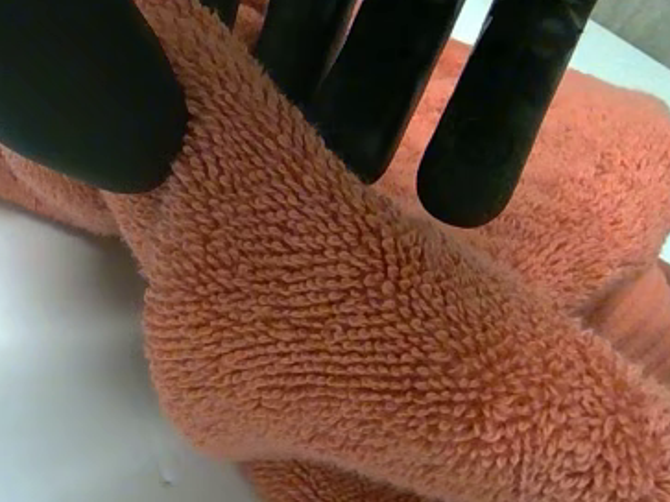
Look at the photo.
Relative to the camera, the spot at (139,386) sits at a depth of 174 millimetres.
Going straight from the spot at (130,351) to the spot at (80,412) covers 21 millimetres.
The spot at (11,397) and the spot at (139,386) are 30 millimetres apart.
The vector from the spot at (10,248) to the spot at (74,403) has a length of 48 millimetres.
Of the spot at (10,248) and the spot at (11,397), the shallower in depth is the spot at (11,397).
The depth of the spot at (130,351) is 179 millimetres.
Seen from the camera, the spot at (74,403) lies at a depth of 164 millimetres.
